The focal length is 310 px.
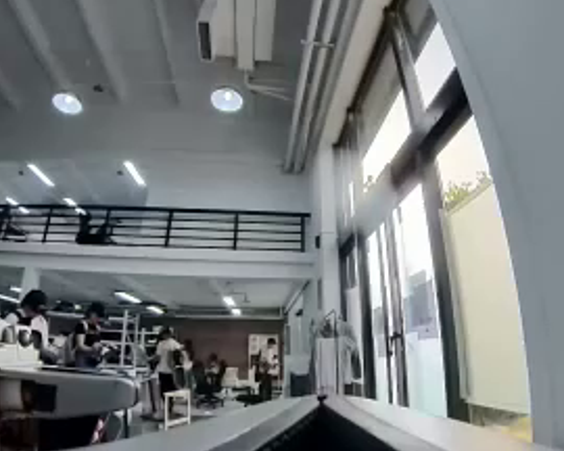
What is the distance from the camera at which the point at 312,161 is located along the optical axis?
6.213 m

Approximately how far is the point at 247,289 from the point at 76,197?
163.85 inches

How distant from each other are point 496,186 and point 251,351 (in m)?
5.927

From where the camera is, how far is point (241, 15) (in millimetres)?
4178

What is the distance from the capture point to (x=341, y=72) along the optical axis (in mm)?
4217

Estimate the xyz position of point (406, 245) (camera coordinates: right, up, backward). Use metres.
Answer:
(1.140, -0.178, -2.731)

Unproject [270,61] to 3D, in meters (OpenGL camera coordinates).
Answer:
(-0.239, 2.854, -5.169)

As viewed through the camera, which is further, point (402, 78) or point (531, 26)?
point (402, 78)

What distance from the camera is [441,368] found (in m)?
1.920

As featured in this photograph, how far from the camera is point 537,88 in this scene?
2.856 feet

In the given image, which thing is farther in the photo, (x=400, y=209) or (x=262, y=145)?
(x=262, y=145)

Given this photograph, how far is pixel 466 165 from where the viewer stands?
73.54 inches

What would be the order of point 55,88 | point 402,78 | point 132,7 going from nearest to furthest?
1. point 402,78
2. point 132,7
3. point 55,88

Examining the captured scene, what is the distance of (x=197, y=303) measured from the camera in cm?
662.5

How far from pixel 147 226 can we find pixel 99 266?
115.5cm

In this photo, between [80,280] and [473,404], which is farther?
[80,280]

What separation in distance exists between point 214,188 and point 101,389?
6.175m

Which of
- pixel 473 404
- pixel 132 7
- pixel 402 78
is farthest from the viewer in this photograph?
pixel 132 7

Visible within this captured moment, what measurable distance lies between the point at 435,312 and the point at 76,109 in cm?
703.7

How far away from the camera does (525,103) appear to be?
94.1 centimetres

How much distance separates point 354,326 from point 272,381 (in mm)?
2735

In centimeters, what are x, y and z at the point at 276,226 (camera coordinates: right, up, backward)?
(-10.3, -1.8, -598.5)

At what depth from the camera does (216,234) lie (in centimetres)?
582.6
